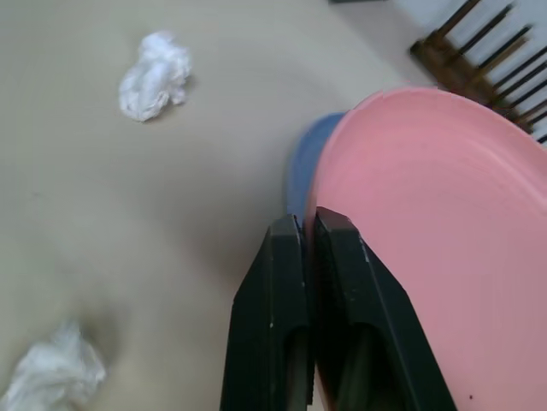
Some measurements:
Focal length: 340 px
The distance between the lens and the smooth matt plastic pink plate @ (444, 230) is 15.3 centimeters.
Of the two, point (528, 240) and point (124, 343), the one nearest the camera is point (124, 343).
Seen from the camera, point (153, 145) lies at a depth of 19.1 centimeters.
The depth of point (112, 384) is 12.9 centimeters.
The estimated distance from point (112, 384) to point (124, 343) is 1.5 centimeters.
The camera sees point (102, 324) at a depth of 13.8 centimeters.
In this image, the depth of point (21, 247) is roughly 13.7 centimeters.
